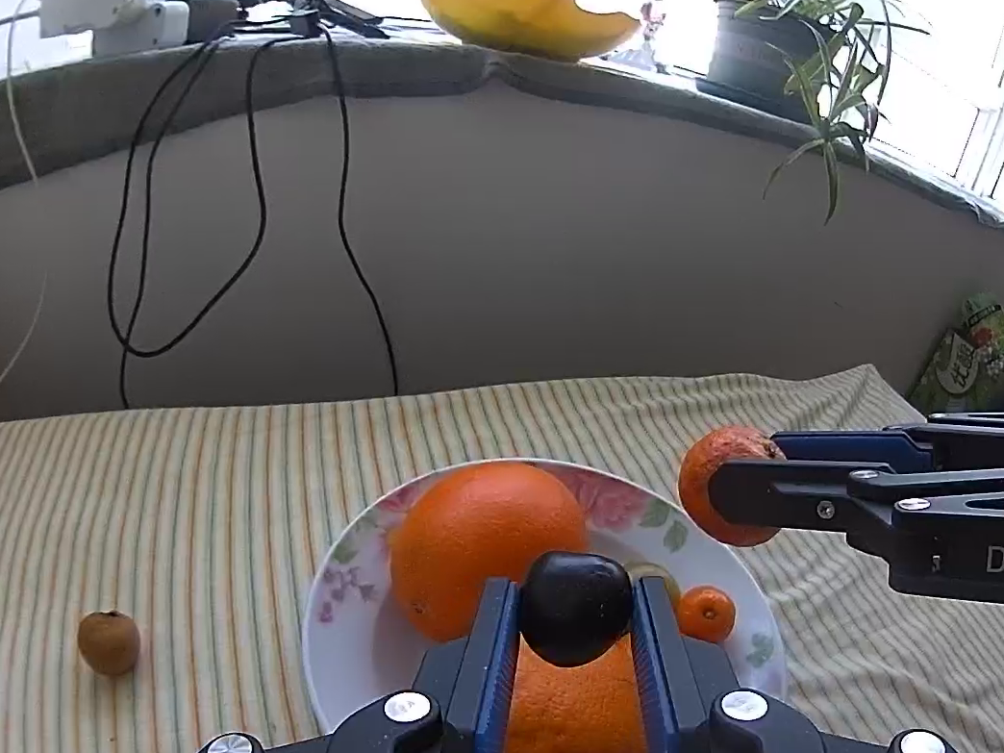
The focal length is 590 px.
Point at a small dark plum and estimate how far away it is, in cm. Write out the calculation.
Position in the image: (576, 607)
Opposite edges: (572, 668), (579, 552)
Apparent span = √((579 - 572)² + (668 - 552)²) = 116 px
Physical span ≈ 2.4 cm
Distance = focal length × physical span / apparent span = 590 × 2.4 / 116 = 12.2 cm
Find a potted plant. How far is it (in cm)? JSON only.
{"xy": [787, 43], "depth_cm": 41.9}
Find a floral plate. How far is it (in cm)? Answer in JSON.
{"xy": [340, 588], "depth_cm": 20.0}
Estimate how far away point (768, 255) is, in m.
0.56
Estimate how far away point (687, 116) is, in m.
0.43
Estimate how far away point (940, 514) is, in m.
0.10
